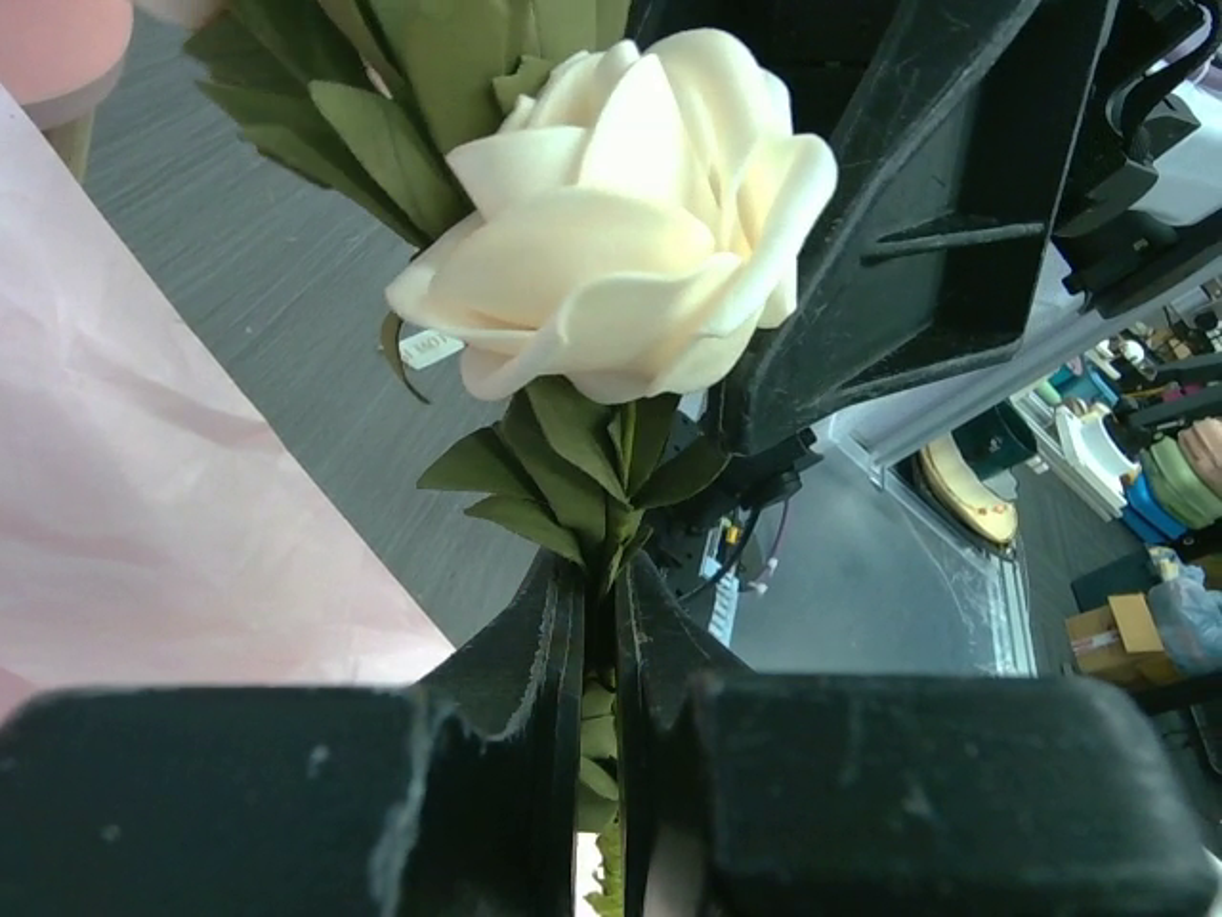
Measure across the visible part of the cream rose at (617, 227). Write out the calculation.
Actual size ≈ 3.8 cm
Edge pixels: (512, 113), (737, 358)
Apparent size = √((737 − 512)² + (358 − 113)²) = 333 px
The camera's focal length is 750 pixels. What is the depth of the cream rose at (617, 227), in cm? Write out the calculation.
Depth = focal length × actual size ÷ apparent size = 750 × 3.8 ÷ 333 = 8.6 cm
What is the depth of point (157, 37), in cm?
55.5
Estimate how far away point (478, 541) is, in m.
0.50
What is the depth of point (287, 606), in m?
0.35
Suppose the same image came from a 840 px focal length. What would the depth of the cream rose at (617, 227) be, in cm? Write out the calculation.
Depth = focal length × actual size ÷ apparent size = 840 × 3.8 ÷ 333 = 9.6 cm
